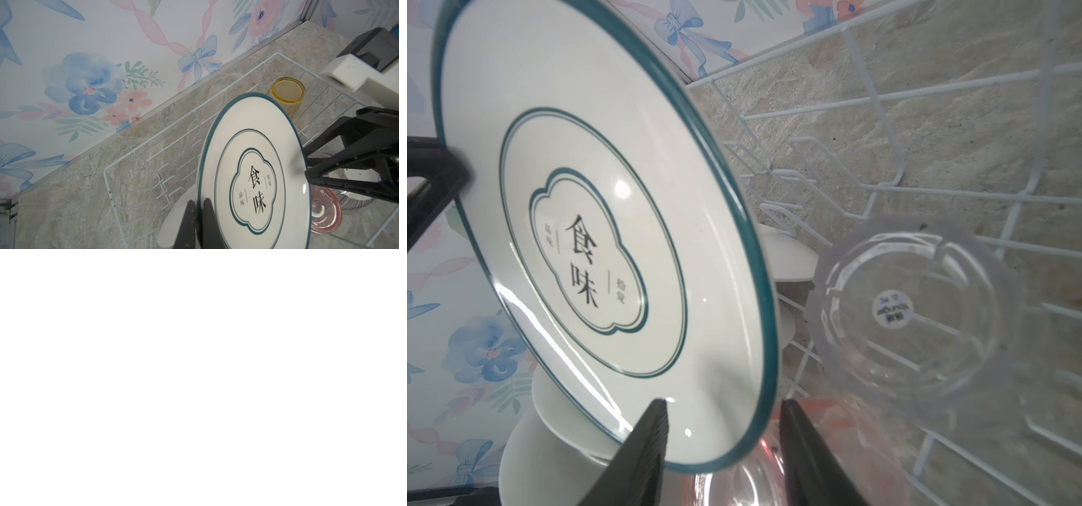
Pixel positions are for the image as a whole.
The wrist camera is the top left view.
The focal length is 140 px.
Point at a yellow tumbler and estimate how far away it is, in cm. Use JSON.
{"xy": [286, 92], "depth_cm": 28.1}
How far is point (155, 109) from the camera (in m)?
0.48
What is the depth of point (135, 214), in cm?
32.4
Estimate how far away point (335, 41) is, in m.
0.48
